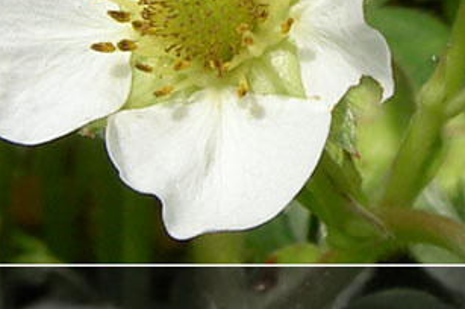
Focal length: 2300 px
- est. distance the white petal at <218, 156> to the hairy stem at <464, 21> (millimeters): 18
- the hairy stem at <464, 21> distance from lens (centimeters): 14.3
